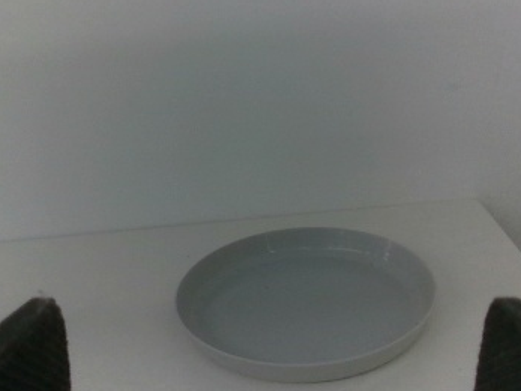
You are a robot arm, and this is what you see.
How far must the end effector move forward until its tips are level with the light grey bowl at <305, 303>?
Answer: Looks like 34.3 centimetres.
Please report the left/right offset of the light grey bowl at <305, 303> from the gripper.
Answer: 4.5 centimetres right, roughly.
